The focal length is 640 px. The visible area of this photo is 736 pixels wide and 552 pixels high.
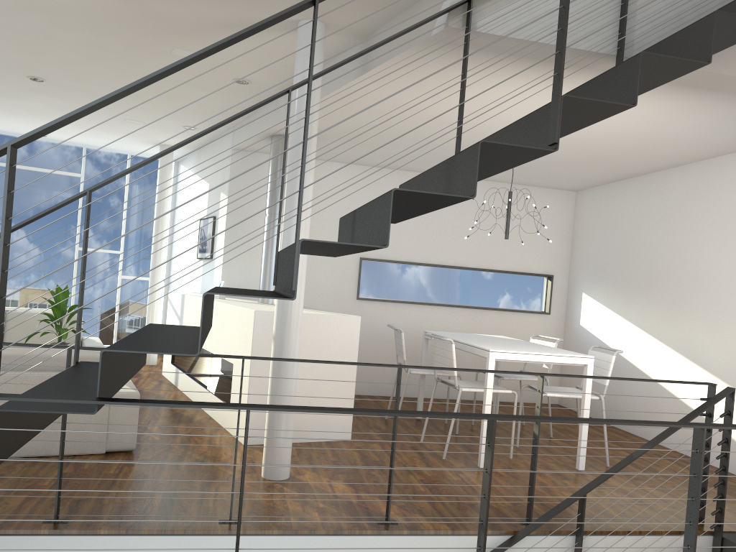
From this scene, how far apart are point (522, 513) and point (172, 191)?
624 centimetres

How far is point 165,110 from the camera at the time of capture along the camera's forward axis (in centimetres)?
543

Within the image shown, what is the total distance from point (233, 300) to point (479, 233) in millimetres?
2579

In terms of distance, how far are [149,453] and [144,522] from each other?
105 centimetres

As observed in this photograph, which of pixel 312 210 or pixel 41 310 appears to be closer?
pixel 312 210

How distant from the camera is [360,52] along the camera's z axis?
2.64 metres

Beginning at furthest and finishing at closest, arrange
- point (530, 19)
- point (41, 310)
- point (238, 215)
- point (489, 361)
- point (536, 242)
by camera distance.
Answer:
point (41, 310)
point (536, 242)
point (238, 215)
point (489, 361)
point (530, 19)

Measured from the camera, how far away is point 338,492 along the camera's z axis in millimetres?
3213

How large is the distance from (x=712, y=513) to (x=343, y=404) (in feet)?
7.27

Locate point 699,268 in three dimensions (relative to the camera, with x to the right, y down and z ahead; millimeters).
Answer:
(2461, -180, 4727)

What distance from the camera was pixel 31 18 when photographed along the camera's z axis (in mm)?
3600

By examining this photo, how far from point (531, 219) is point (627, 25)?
360 cm

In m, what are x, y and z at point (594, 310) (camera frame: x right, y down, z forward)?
(2.15, 0.17, 6.04)

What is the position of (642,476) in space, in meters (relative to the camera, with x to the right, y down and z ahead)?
(1.73, 1.16, 4.01)

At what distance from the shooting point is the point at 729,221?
14.7ft

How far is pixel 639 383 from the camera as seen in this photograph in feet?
17.4

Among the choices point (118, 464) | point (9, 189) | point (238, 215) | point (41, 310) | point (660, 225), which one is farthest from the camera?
point (41, 310)

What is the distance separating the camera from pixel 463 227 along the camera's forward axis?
20.7 feet

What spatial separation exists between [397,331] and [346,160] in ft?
6.19

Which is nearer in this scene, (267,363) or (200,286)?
(267,363)

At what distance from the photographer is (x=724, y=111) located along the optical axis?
11.8 ft

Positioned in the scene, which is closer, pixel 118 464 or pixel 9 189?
pixel 9 189

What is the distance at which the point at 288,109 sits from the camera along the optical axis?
2.58m
